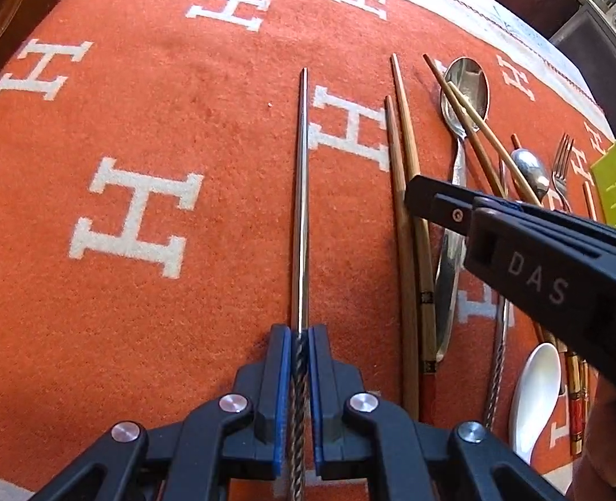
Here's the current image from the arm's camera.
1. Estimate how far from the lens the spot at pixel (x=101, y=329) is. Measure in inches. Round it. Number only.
4
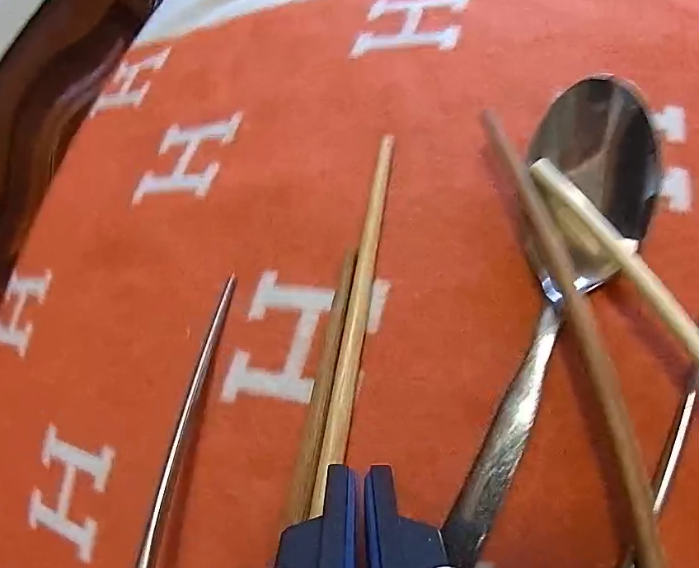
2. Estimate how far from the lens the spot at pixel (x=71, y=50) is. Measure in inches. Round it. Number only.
14
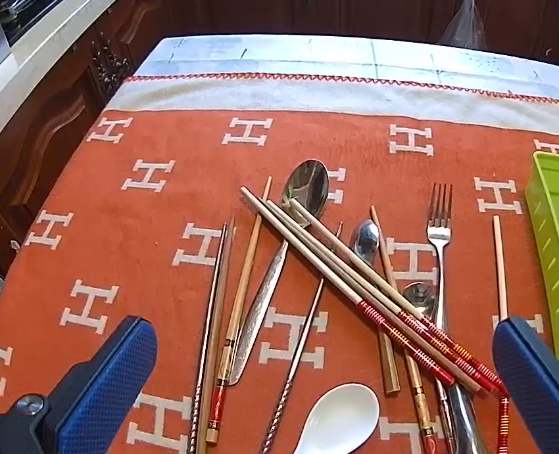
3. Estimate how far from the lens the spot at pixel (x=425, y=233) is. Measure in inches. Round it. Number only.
13
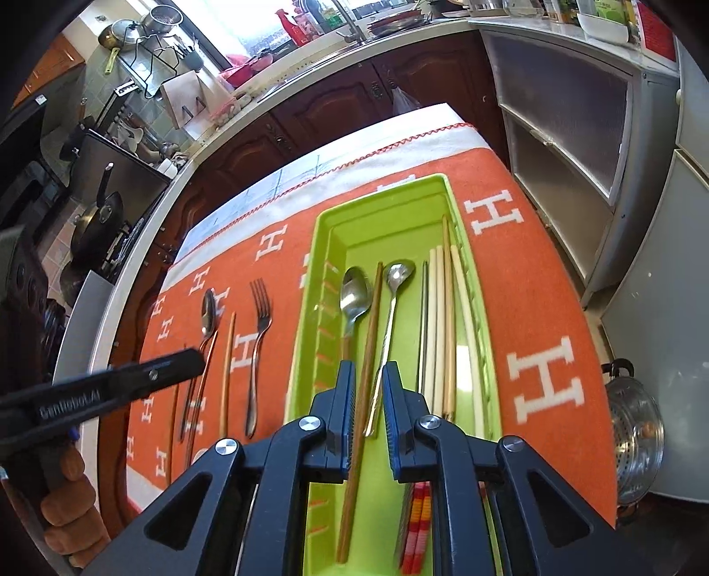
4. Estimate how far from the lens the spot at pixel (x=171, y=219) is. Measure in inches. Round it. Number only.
26
